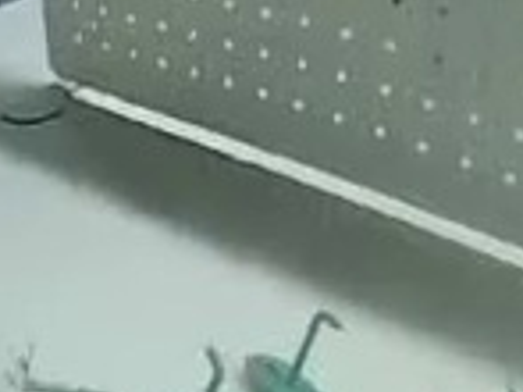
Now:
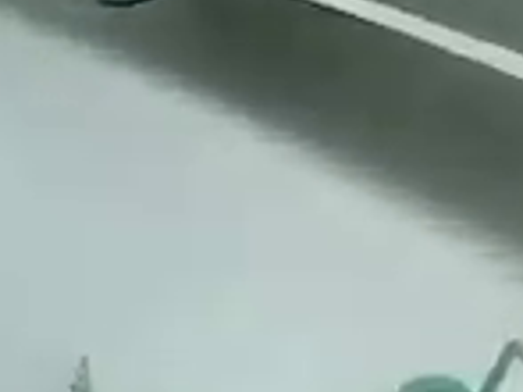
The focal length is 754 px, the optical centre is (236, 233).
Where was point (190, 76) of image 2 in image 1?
[78, 176]
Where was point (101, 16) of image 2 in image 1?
[3, 129]
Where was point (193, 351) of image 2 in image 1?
[99, 343]
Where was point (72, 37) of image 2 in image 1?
out of view
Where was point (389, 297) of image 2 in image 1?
[230, 312]
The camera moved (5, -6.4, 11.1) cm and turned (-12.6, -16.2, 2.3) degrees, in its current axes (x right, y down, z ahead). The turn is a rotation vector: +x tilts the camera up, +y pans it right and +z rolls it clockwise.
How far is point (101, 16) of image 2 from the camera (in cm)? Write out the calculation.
In image 1: (3, 129)
Lens distortion: too large to triangulate
Estimated depth ≈ 39.8 cm
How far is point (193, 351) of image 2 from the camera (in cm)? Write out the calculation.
In image 1: (99, 343)
Lens distortion: small
With the camera's turn undone = (99, 343) rotated by (12.6, 16.2, -2.3) degrees = (316, 176)
Parallax in y = 176 - 351 = -175 px
Pixels from centre = 176 - 233 = -57 px
Depth = (focal length * move down - pixels from centre * move ahead) / parallax = (754 * (-6.4) - (-57) * 11.1) / (-175) = (-4825.6 - (-632.7)) / (-175) = -4192.9 / (-175) = 24.0 cm
